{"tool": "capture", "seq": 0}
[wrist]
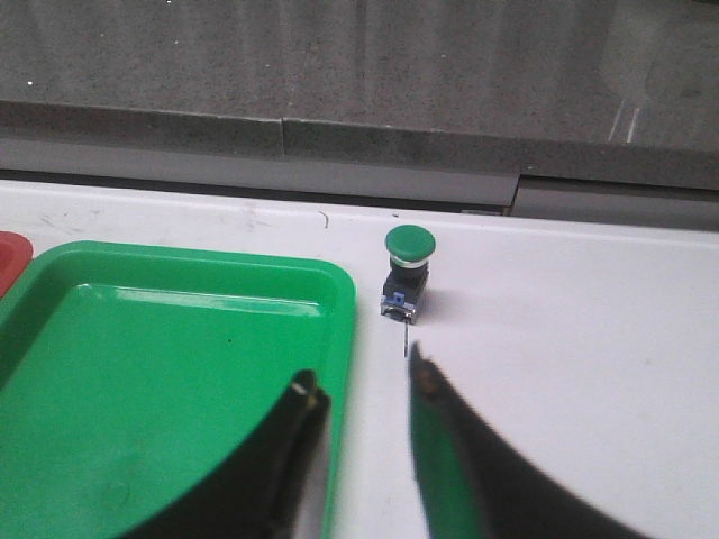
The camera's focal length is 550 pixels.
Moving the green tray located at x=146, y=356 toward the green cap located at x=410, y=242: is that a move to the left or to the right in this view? right
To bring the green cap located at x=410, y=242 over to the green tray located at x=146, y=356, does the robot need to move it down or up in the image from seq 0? down
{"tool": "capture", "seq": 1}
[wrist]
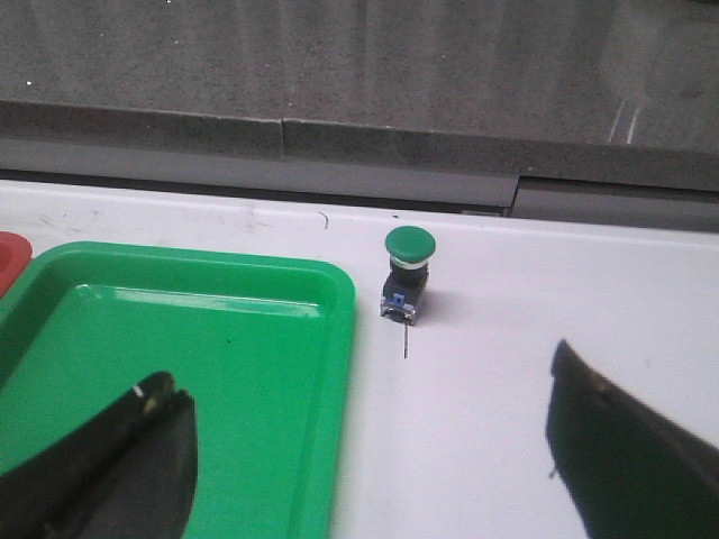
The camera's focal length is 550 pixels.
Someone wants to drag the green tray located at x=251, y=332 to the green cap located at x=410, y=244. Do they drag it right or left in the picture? right
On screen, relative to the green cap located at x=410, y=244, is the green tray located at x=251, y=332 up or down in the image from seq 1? down
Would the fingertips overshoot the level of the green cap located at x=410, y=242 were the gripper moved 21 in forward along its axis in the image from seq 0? yes
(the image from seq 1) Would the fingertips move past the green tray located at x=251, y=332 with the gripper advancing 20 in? yes
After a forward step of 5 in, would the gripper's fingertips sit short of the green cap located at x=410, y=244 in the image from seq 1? yes
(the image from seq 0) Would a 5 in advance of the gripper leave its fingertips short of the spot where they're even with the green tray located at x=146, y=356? yes
